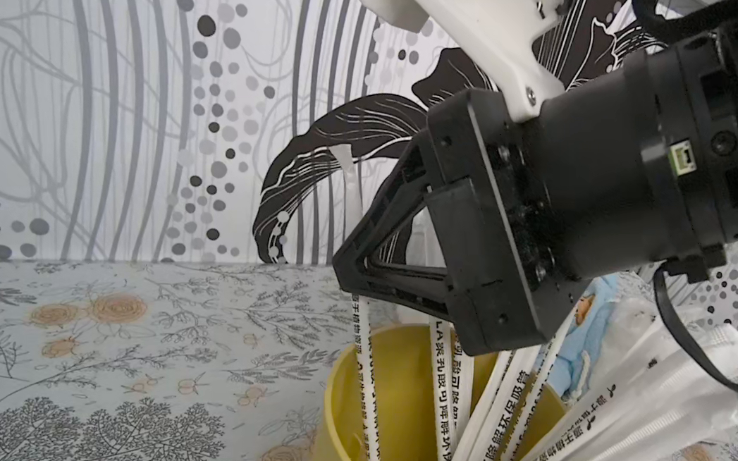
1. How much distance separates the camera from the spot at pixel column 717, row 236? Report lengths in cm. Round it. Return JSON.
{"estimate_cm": 11}
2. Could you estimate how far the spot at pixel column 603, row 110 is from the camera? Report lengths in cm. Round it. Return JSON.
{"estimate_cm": 12}
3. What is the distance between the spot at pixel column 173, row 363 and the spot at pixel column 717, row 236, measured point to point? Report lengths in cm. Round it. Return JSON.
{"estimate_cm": 40}
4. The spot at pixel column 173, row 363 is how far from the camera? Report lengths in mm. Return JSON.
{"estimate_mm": 411}
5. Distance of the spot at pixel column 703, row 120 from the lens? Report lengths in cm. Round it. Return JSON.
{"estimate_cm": 11}
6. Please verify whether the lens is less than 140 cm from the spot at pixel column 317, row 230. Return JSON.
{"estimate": true}
